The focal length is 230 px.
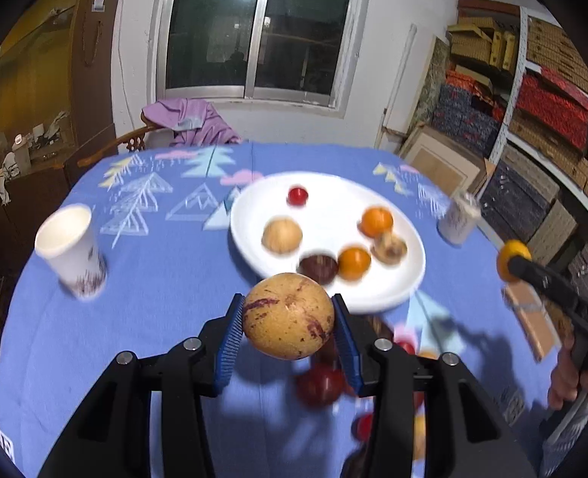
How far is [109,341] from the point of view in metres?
0.15

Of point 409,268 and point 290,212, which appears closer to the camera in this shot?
point 409,268

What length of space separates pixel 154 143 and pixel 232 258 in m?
1.19

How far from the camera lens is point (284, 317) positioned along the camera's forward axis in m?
0.09

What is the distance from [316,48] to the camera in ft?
3.49

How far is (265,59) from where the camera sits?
3.463 feet

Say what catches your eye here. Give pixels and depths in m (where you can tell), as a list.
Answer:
- white oval plate (328, 216): 0.346 m
- purple cloth (189, 121): 0.839 m
- paper cup (71, 251)

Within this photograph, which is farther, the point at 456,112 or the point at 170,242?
the point at 456,112

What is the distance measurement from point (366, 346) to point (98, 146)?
1.28m

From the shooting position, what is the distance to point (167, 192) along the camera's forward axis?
33.9 centimetres

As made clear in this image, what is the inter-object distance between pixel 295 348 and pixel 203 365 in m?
0.04

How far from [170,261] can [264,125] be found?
3.960ft

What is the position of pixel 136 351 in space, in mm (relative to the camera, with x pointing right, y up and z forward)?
(-141, -100, 157)

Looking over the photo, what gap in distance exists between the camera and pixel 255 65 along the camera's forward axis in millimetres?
1056

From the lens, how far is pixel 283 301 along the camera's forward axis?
9.7cm

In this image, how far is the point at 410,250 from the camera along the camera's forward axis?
0.29 m

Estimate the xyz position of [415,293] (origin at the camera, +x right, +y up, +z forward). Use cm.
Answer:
(15.8, -6.9, 26.8)

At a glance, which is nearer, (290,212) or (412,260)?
(412,260)
